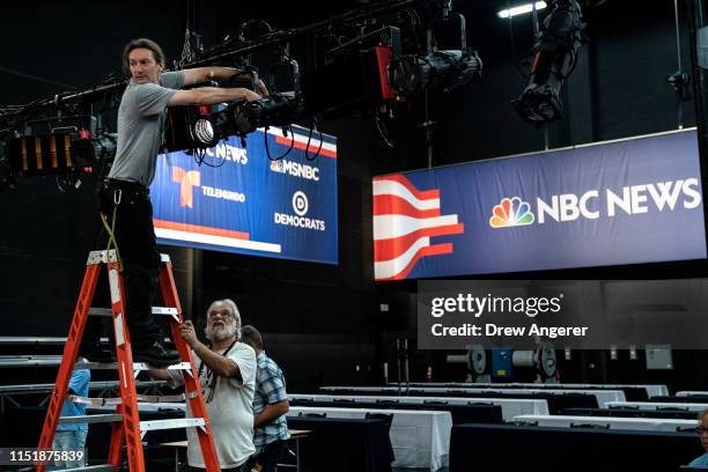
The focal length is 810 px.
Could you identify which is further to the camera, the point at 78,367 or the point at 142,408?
the point at 142,408

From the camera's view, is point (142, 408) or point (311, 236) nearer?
point (142, 408)

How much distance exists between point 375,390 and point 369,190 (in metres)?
4.93

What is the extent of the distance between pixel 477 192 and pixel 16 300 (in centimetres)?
785

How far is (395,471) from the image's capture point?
8.57 meters

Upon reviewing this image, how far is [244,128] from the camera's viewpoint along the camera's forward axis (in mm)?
8336

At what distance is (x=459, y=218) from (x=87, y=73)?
6.71 meters

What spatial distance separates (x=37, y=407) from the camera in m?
8.61

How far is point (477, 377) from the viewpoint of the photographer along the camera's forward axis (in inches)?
652

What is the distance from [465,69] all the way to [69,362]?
504 centimetres

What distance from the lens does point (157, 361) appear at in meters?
2.72

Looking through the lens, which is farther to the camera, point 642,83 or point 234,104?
point 642,83

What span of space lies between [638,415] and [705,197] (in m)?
3.61

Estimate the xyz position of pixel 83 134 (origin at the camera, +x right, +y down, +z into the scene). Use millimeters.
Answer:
(-2799, -1049, 8367)

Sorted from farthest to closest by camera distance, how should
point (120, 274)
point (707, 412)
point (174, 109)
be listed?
point (174, 109)
point (707, 412)
point (120, 274)

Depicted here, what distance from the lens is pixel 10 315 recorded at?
10031 millimetres

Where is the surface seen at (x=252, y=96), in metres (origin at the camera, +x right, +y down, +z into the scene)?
(-0.39, -0.53, 3.09)

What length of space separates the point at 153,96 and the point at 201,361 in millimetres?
1156

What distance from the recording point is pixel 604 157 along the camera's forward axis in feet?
43.0

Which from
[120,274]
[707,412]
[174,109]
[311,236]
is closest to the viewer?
[120,274]

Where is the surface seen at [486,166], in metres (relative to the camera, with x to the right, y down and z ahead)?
(2.34, -1.24, 14.27)

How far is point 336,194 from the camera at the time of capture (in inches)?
549

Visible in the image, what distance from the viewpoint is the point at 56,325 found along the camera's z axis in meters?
10.6
